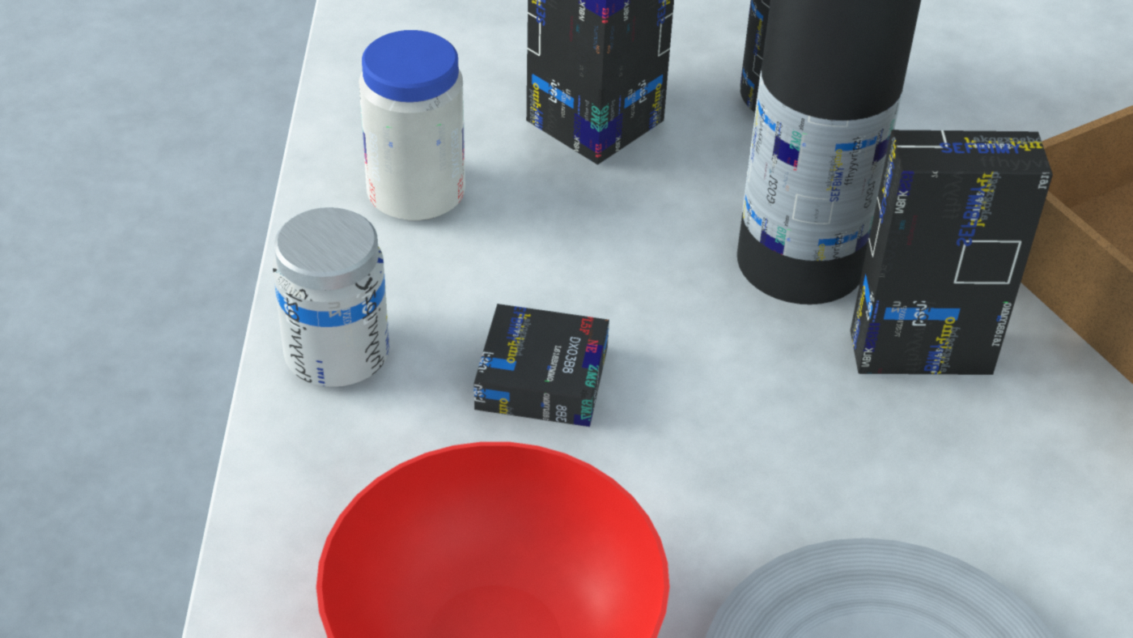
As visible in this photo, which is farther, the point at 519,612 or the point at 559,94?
the point at 559,94

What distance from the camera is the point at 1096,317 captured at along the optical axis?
1093 millimetres

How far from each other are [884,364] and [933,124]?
27.0 cm

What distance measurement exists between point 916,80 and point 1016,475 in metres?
0.396

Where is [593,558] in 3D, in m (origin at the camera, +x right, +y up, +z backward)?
(0.015, -0.134, -0.946)

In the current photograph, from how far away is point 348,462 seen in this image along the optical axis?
1020mm

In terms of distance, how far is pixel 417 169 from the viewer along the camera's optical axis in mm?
1137

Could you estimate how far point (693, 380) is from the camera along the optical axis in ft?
3.531

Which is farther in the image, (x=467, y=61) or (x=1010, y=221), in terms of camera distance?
(x=467, y=61)

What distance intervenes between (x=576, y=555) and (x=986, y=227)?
1.013 feet

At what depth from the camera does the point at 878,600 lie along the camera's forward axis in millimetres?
950

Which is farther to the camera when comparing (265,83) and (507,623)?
(265,83)

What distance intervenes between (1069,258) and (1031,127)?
204 millimetres

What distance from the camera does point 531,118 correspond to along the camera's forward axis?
1.252 metres

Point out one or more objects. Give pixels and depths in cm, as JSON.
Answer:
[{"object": "box", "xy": [948, 250], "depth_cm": 100.8}]

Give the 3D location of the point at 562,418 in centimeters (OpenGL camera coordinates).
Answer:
(-0.3, -6.1, -104.3)

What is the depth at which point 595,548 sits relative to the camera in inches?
37.28

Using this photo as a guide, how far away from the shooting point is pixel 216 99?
2.741 m
